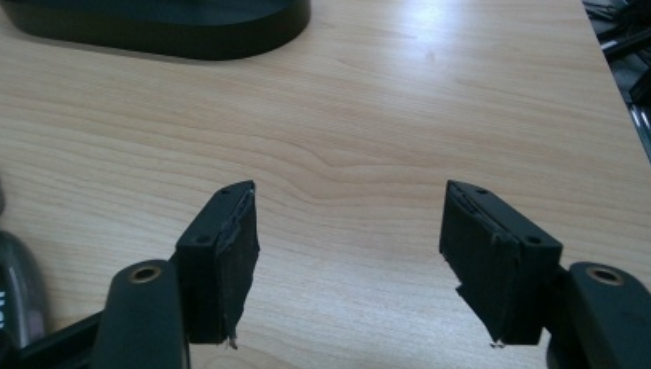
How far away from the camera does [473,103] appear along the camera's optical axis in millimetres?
249

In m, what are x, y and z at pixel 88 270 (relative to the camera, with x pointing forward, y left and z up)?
(0.170, 0.117, -0.043)

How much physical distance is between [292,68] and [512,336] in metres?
0.242

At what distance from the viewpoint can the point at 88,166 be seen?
210 mm

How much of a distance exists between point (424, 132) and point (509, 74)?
100 mm

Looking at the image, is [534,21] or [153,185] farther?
[534,21]

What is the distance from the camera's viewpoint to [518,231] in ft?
0.241

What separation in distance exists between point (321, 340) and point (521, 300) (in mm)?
101

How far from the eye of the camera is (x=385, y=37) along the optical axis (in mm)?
299

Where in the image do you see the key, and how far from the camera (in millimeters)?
[5,265], 154 millimeters

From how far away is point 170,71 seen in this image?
0.882 ft

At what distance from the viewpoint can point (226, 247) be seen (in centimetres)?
7.4

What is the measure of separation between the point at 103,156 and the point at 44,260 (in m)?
0.071

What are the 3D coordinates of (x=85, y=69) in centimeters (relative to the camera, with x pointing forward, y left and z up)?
(26.9, 18.8, 9.0)

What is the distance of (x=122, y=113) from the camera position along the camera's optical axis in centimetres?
23.9

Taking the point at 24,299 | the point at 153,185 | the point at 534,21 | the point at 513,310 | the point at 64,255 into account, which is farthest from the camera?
the point at 534,21

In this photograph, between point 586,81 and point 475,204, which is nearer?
point 475,204

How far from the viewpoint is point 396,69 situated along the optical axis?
272 millimetres
